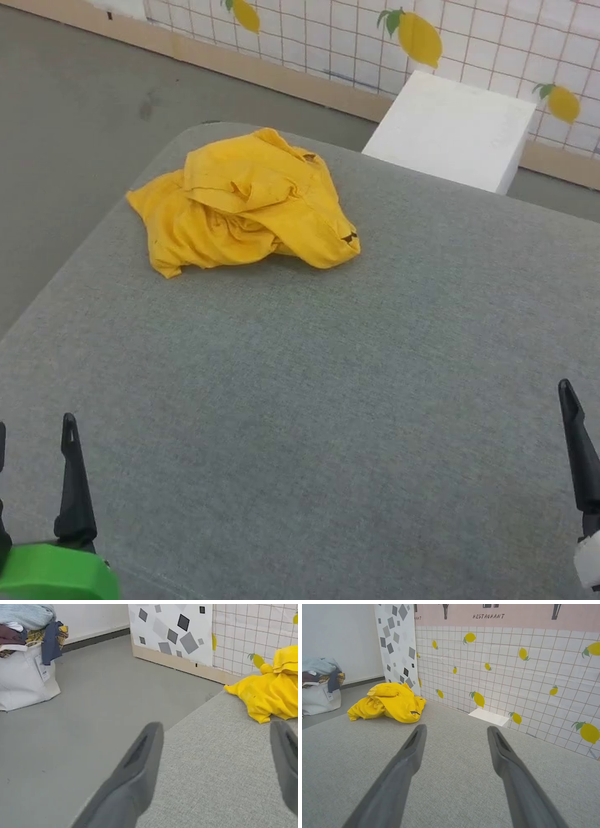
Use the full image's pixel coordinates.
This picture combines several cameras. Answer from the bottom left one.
Q1. hey which is further back, the spot at pixel (111, 692) or the spot at pixel (297, 784)
A1. The spot at pixel (111, 692)

Q2. Pick the nearer of the spot at pixel (24, 771) and the spot at pixel (175, 810).
A2. The spot at pixel (175, 810)

Q3. Estimate the true distance between the spot at pixel (240, 651) and the spot at pixel (24, 771).
A3. 35.5in

Q4. Estimate how far from the lens the spot at pixel (15, 749) is.
A4. 40.4in

